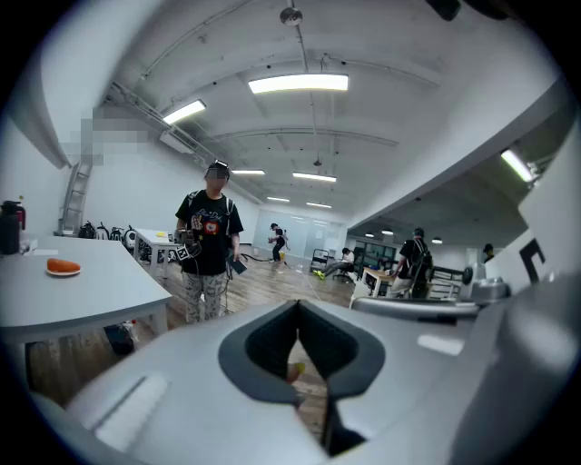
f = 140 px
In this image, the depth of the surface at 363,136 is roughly 242.2 cm.
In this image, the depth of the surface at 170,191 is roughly 287.0 cm.
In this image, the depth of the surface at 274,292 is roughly 209.4 cm.
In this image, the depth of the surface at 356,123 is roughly 217.1 cm.
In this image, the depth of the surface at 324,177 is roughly 368.0 cm.
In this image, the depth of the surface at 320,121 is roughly 233.6 cm.
